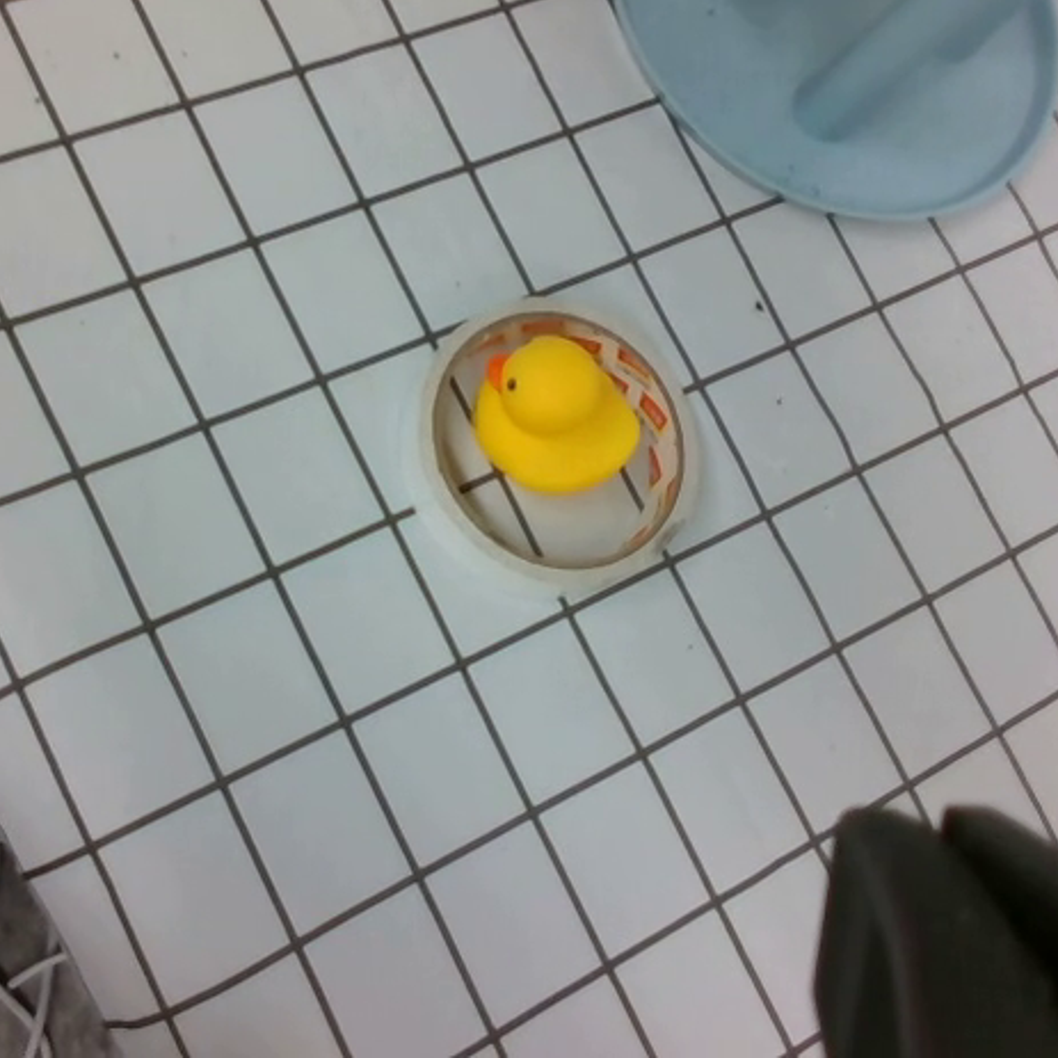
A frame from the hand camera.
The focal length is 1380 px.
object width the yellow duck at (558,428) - 0.044 meters.
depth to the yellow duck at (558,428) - 0.404 meters.
